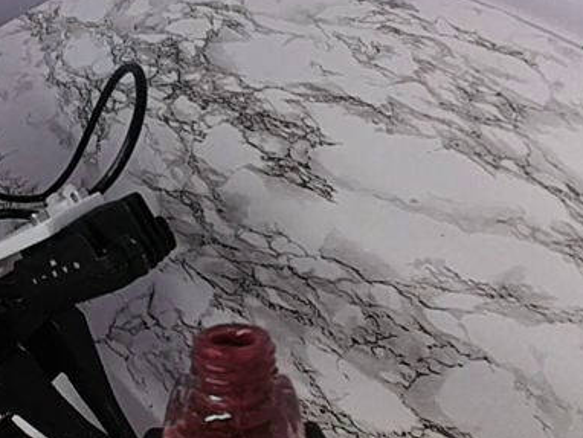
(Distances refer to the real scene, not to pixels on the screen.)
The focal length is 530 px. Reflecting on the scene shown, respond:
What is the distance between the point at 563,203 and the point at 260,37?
0.329m

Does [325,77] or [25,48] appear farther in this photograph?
[25,48]

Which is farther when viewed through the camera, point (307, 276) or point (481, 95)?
point (481, 95)

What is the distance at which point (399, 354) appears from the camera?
0.286 meters

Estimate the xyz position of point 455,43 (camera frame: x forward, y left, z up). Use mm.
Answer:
(479, -163, 167)

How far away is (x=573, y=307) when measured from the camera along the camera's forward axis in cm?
29.2

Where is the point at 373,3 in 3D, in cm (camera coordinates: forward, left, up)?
(53.9, -9.4, 23.2)

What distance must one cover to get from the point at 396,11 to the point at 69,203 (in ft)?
1.513

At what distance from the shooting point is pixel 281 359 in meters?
0.290

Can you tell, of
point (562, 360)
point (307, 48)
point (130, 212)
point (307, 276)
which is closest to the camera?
point (130, 212)

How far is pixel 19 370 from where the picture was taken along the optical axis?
0.583 ft

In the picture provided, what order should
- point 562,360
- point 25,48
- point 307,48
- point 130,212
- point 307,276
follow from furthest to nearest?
point 25,48, point 307,48, point 307,276, point 562,360, point 130,212

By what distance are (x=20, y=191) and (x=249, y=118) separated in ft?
0.658

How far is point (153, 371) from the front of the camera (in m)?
0.289

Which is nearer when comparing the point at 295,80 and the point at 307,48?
the point at 295,80

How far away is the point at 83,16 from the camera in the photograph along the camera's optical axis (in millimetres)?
591

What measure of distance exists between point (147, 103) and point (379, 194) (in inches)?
8.42

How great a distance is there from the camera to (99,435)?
198 mm

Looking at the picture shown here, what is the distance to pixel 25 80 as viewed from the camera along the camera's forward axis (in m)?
0.507

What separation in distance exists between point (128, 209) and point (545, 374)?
0.242 m

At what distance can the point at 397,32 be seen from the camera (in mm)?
497

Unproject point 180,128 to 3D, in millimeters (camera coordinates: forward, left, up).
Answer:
(426, 91, 75)

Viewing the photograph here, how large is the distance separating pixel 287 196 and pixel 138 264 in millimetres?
221
